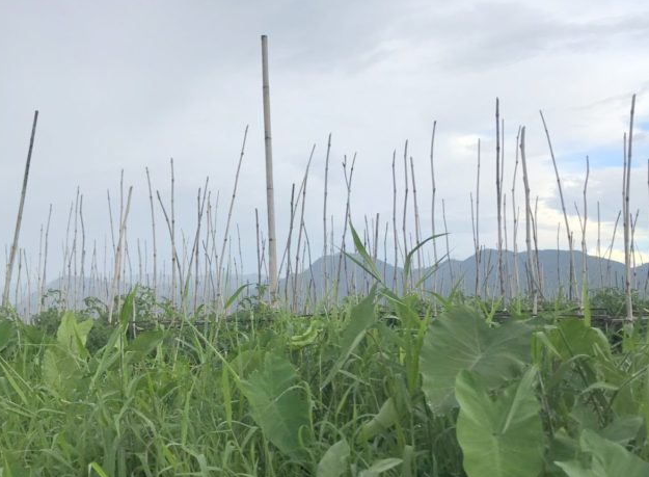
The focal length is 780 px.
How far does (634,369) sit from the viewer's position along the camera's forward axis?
1.42 m

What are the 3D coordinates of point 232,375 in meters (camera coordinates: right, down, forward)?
(-0.21, 0.30, 1.71)

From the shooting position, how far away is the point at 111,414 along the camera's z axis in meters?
1.64

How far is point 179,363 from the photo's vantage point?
1933 mm

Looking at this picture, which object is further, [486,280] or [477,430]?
[486,280]

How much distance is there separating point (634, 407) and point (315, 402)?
2.02 feet

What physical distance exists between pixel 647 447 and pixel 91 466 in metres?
0.95

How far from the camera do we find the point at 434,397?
50.2 inches

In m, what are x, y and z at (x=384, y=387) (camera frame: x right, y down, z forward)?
(0.12, 0.30, 1.57)

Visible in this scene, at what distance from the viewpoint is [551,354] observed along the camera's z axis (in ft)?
4.61

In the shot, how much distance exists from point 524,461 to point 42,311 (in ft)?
12.5

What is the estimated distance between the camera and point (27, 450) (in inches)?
64.7

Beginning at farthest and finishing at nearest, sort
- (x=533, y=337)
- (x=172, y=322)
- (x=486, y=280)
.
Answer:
1. (x=486, y=280)
2. (x=172, y=322)
3. (x=533, y=337)

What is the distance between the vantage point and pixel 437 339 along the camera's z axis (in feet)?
4.39

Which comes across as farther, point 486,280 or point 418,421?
point 486,280

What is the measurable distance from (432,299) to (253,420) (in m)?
0.66

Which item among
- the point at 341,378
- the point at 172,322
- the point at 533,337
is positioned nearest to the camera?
the point at 533,337

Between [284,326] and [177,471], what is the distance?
83 cm

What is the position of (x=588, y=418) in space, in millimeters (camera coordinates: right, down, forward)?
(430, 294, 1275)

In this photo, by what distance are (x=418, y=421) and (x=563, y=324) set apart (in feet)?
1.04

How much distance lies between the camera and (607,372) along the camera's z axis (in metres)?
1.39

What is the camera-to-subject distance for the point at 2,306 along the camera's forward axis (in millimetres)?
3998

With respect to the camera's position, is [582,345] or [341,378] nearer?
[582,345]
